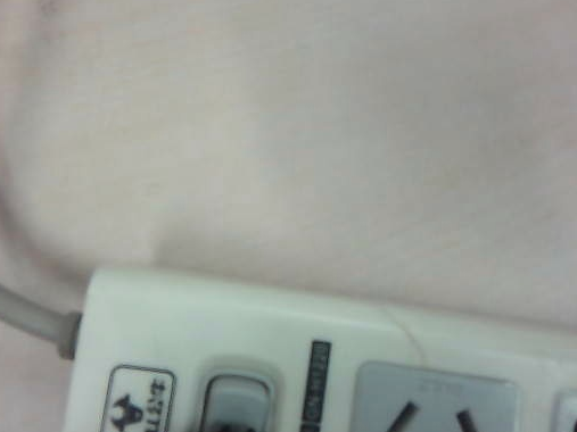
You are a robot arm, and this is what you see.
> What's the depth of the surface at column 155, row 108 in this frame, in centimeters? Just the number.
13.1
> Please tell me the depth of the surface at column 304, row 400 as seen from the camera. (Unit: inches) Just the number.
3.6
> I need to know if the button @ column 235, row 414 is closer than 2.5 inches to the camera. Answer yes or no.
No
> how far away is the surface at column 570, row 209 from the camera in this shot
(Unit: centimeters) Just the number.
13.8
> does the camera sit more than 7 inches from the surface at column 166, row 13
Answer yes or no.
No
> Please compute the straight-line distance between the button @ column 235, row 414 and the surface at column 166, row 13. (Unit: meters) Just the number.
0.099
